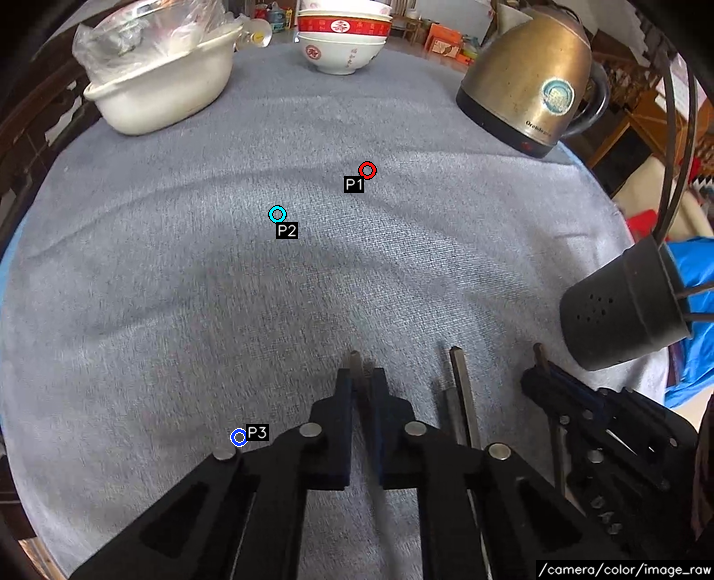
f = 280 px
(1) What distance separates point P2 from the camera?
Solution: 15.8 cm
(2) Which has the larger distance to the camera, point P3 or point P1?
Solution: point P1
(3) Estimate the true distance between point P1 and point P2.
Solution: 7.7 cm
